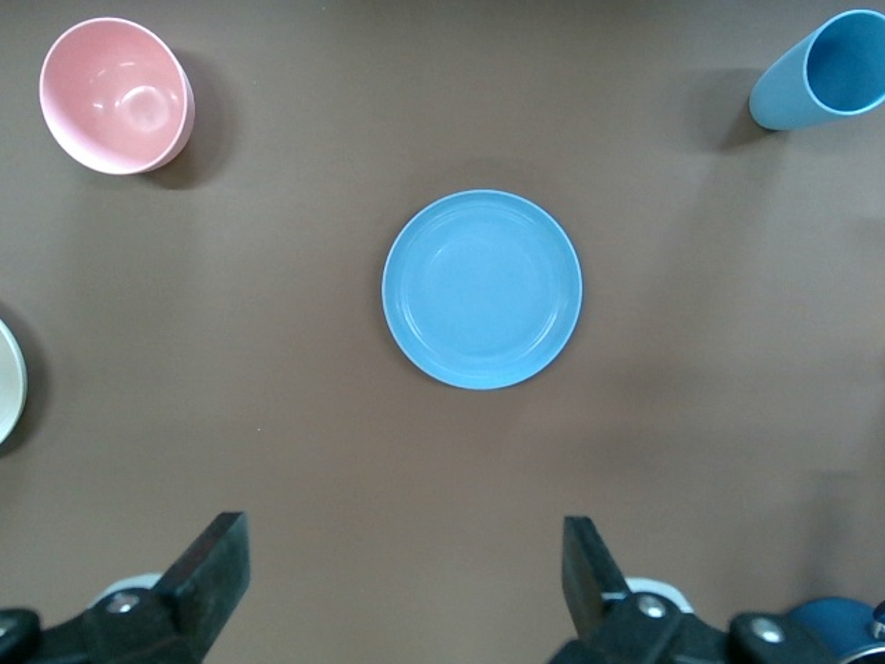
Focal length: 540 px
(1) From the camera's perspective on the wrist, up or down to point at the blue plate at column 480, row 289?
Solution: Up.
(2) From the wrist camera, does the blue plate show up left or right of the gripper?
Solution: Right.
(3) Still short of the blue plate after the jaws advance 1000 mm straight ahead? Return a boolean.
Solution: False
